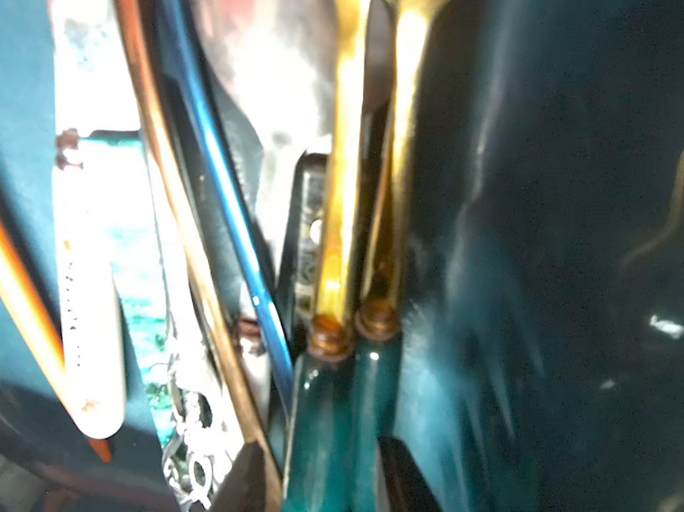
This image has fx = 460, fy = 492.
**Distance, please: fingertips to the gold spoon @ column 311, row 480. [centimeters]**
0.4 centimeters

